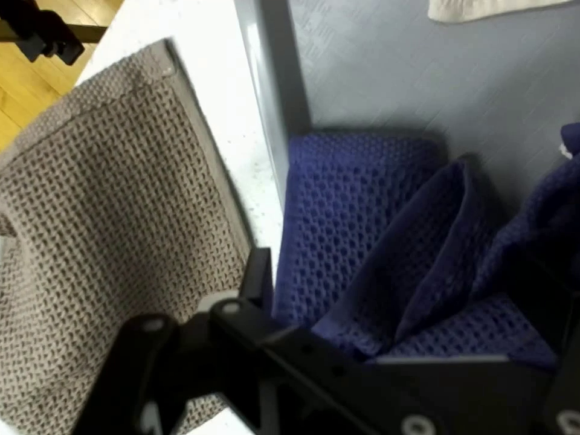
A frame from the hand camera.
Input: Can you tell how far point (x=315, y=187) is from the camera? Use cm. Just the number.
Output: 20.3
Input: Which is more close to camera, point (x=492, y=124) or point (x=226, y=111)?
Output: point (x=492, y=124)
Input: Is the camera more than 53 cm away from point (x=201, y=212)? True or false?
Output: false
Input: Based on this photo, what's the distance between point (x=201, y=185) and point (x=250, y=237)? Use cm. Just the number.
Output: 4.0
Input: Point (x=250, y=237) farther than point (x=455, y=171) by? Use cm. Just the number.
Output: 6.4
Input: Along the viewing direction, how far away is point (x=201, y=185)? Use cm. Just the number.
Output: 24.7
